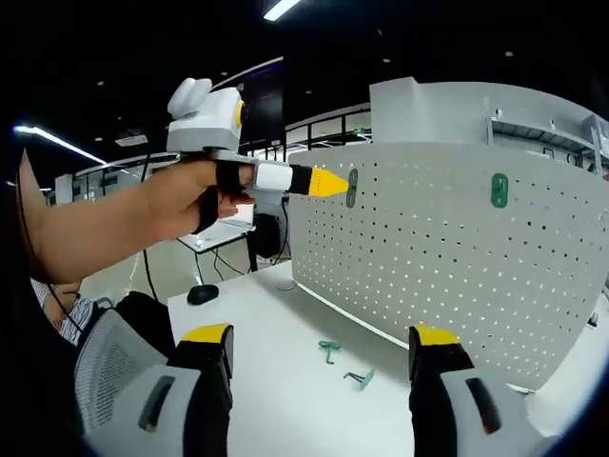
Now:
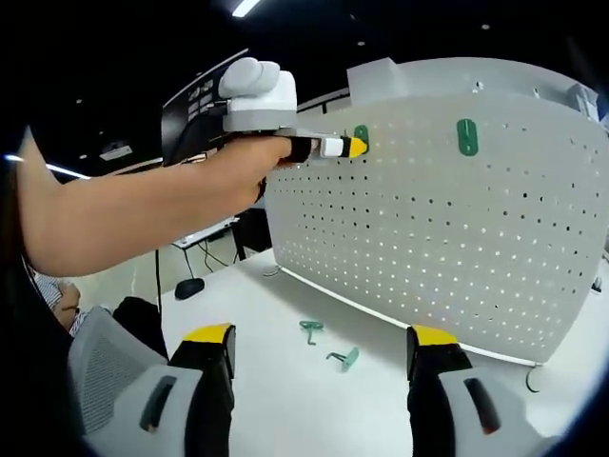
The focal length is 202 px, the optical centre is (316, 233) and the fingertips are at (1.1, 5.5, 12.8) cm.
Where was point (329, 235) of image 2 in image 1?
[344, 257]
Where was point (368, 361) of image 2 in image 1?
[383, 382]
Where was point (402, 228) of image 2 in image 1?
[414, 259]
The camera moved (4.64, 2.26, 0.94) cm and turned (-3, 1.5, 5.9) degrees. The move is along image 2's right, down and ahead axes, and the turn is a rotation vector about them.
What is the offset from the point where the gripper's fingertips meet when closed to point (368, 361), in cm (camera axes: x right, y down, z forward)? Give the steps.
In image 1: (383, 382)
Lens distortion: too large to triangulate
Estimated depth ≈ 26.1 cm
Right of the camera ≈ 8.0 cm
Down from the camera ≈ 19.9 cm
From the fingertips = (right, down, depth) - fingertips = (8.0, 19.9, 26.1) - (1.1, 5.5, 12.8) = (6.9, 14.4, 13.3) cm
Between the fingers? no
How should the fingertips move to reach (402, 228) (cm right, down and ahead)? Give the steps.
In image 1: (414, 259)
Lens distortion: too large to triangulate
Estimated depth ≈ 27.3 cm
Right of the camera ≈ 12.3 cm
Down from the camera ≈ -0.8 cm
From the fingertips = (right, down, depth) - fingertips = (12.3, -0.8, 27.3) - (1.1, 5.5, 12.8) = (11.2, -6.3, 14.5) cm
Between the fingers? no
